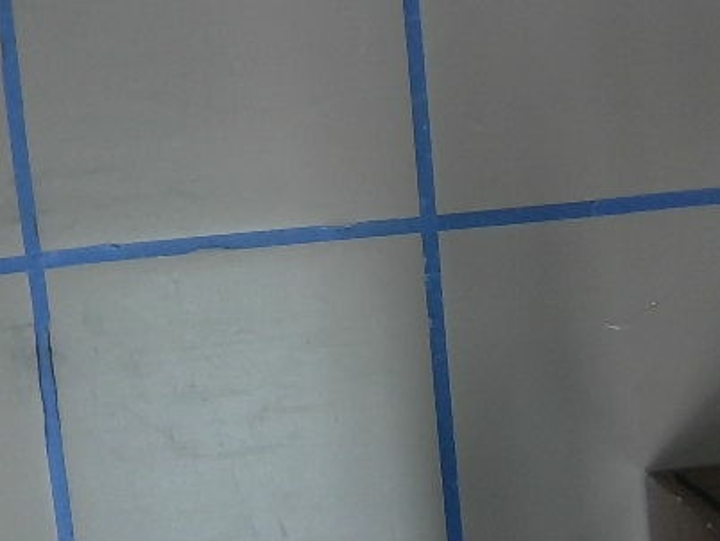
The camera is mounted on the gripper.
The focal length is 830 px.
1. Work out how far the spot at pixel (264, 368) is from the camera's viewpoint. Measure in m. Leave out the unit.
0.506
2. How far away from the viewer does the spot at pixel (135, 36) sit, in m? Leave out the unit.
0.495
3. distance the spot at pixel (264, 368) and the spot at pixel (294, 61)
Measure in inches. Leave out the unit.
7.3
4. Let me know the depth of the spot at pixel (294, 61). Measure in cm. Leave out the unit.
49.6
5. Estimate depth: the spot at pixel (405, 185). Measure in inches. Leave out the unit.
19.7
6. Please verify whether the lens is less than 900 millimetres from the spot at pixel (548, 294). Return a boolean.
True
